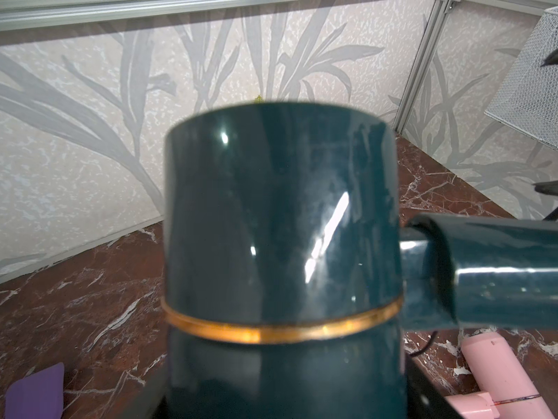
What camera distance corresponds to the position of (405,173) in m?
0.668

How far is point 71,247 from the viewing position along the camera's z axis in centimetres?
56.3

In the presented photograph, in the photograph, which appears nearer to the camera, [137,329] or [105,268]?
[137,329]

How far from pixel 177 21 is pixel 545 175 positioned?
847 millimetres

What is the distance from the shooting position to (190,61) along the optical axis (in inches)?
17.54

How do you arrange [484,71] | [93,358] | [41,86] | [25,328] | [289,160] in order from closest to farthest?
[289,160] → [41,86] → [93,358] → [25,328] → [484,71]

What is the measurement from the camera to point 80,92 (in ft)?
1.327

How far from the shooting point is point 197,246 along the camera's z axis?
5.6cm

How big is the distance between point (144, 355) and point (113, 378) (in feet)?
0.156

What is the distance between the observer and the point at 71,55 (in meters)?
0.373

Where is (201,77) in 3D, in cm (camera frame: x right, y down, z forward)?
(-15.0, -24.3, 47.0)

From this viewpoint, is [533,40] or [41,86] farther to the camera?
[533,40]

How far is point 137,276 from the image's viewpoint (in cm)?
50.3

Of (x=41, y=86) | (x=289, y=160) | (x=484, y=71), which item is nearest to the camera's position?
(x=289, y=160)

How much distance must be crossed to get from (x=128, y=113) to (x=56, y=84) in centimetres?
9.5

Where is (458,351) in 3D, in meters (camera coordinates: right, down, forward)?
(0.314, 0.230, 0.387)

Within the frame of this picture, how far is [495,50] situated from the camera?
0.528m

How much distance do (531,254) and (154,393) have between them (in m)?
0.113

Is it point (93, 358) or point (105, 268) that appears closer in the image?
point (93, 358)

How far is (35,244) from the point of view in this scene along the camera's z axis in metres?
0.529

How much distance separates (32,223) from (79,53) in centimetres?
33.4

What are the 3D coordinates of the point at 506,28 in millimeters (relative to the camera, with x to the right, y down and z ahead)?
(523, -388, 497)

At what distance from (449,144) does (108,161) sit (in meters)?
0.903
